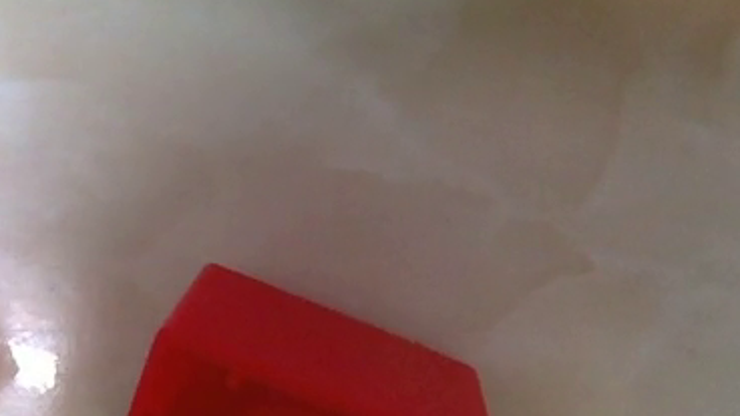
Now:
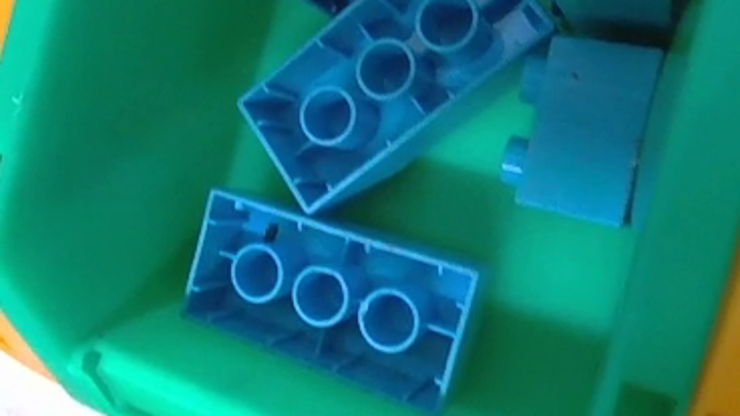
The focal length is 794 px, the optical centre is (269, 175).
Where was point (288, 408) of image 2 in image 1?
out of view
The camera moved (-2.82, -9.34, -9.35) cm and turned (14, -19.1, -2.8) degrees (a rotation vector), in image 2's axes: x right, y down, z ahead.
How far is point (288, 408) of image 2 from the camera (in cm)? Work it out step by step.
In image 1: out of view, so can't triangulate
Depth by eye ≈ 16.1 cm
